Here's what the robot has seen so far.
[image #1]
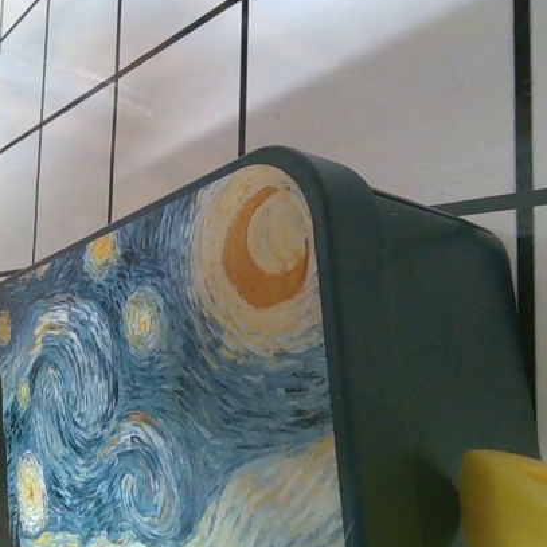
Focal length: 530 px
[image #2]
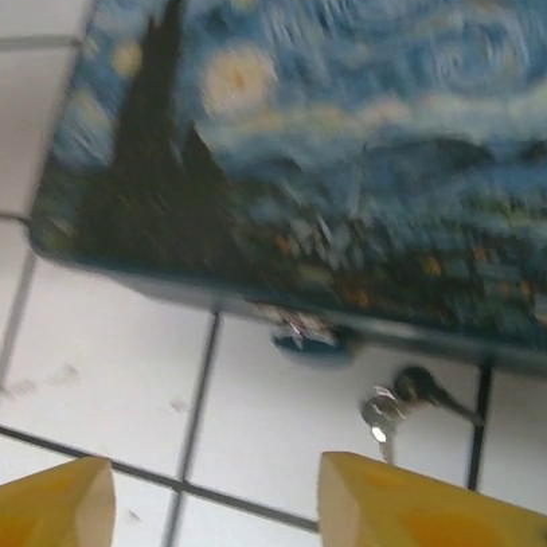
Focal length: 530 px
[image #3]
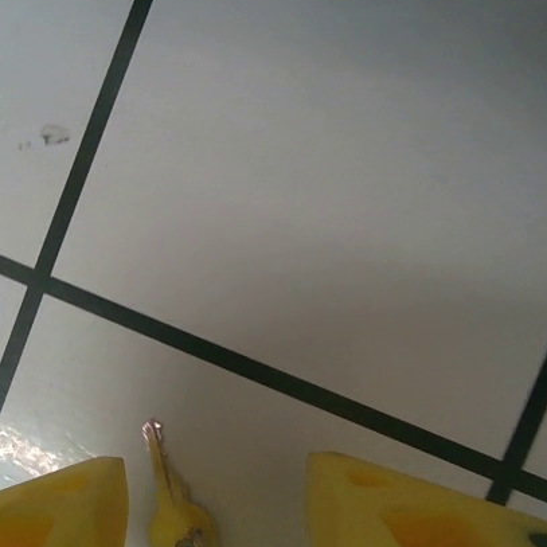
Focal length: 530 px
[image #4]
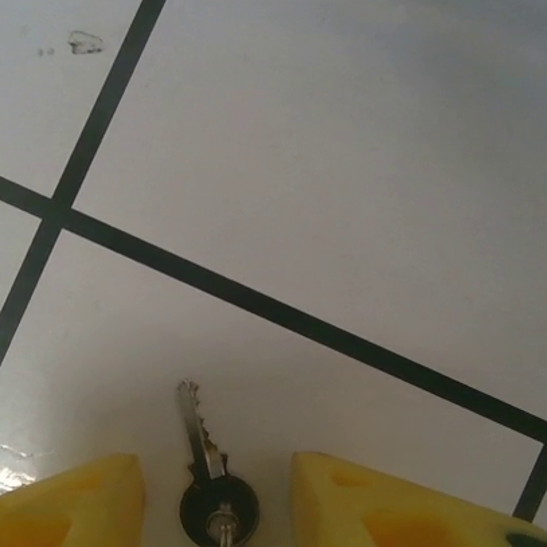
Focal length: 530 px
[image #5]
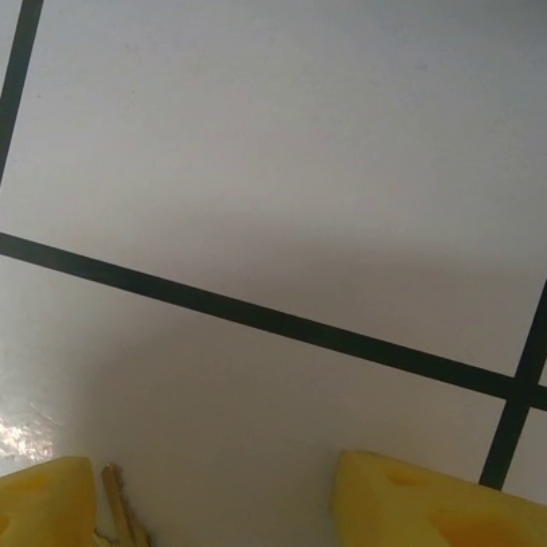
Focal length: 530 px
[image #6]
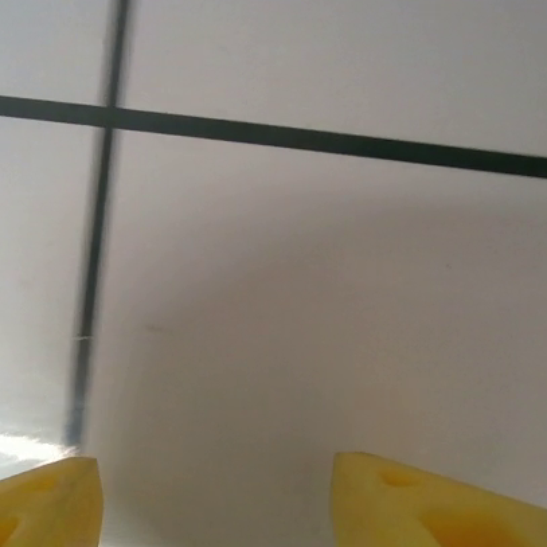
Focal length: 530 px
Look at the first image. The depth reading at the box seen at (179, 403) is 0.10 m.
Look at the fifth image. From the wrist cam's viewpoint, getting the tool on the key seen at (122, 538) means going down.
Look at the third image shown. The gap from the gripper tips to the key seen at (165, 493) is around 0.02 m.
